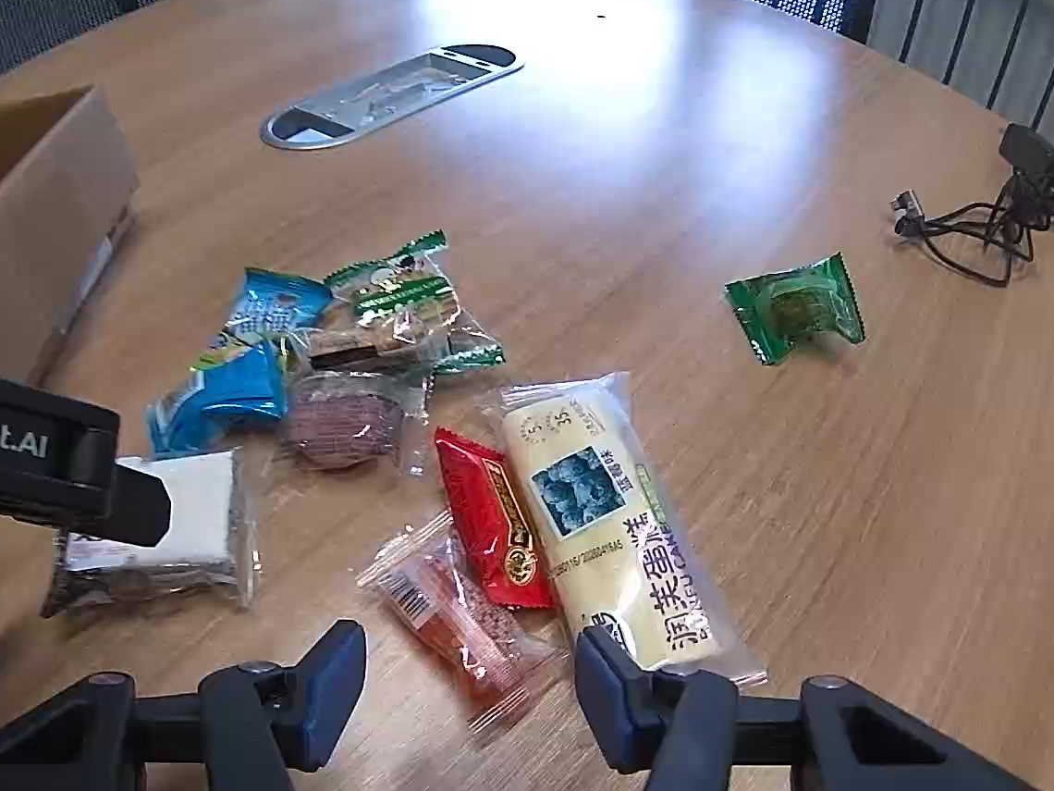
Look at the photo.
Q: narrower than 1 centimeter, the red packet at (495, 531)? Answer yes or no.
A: no
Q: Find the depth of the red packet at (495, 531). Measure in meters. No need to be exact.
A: 0.23 meters
